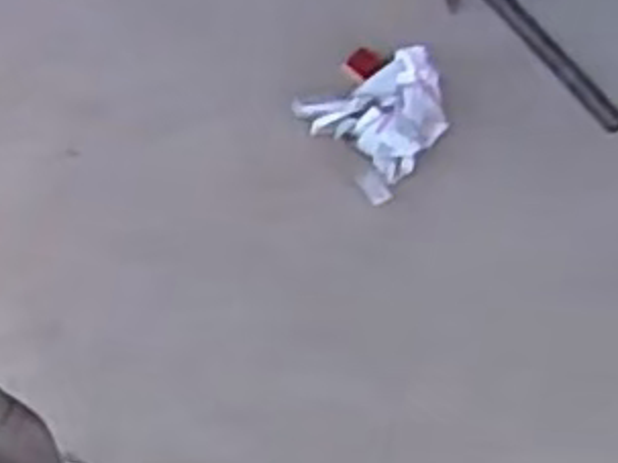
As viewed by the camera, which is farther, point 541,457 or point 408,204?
point 408,204

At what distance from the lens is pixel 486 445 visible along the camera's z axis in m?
1.282

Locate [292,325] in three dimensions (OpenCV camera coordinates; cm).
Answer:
(-1.9, 10.6, 132.7)

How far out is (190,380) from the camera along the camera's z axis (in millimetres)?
1276

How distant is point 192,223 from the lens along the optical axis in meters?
1.365

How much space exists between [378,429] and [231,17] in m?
0.558

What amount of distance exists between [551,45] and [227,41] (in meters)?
0.401

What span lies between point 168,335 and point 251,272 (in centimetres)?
12.6

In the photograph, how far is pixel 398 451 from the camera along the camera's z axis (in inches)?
49.78

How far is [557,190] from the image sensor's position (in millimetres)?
1440

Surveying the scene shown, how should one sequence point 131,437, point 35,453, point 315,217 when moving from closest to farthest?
point 35,453 < point 131,437 < point 315,217

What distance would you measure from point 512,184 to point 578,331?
0.198 m

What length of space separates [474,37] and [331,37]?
18.2 centimetres

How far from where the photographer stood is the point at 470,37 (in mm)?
1534

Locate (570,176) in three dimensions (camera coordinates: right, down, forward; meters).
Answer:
(0.302, -0.062, 1.448)

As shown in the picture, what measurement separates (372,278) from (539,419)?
0.239 meters

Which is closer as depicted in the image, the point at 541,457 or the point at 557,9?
the point at 541,457

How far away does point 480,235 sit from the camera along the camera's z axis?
4.645 ft

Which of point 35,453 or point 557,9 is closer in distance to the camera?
point 35,453

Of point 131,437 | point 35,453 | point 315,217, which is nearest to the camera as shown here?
point 35,453

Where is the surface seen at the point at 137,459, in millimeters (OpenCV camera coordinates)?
(-183, 245, 1230)

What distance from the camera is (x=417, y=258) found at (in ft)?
4.546

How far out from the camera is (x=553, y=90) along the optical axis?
1.506 metres
